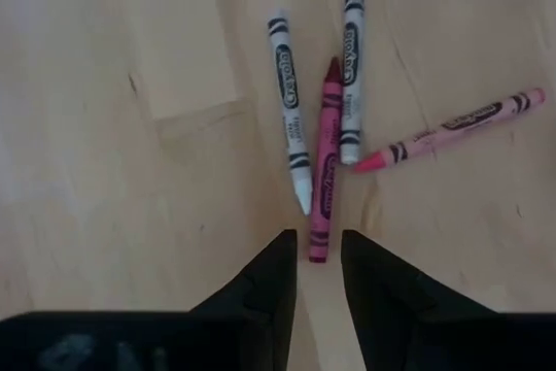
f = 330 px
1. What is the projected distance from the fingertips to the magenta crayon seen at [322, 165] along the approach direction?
about 46 mm
